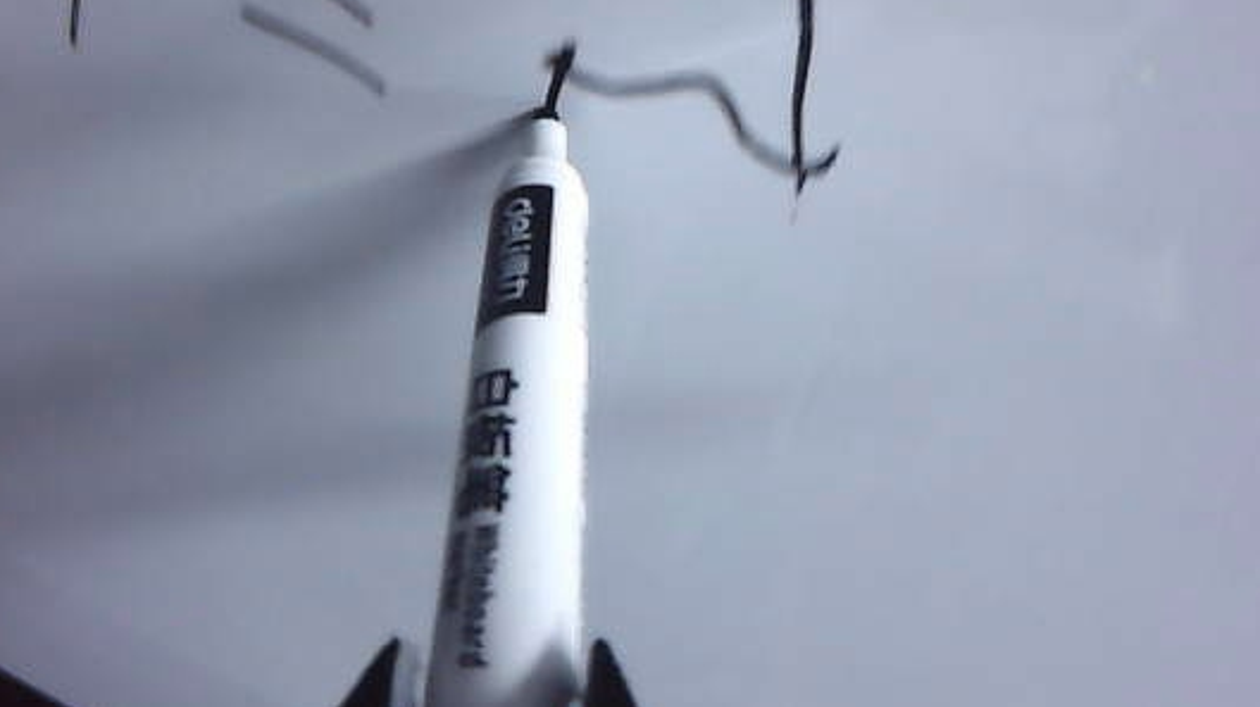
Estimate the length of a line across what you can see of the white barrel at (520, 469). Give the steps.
Physical size ≈ 1.4 cm
Opposite edges: (460, 463), (581, 476)
Size in pixels = sqrt((581 - 460)^2 + (476 - 463)^2) = 122 px
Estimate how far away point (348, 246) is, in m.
0.219
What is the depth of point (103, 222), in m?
0.242
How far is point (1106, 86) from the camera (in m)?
0.151
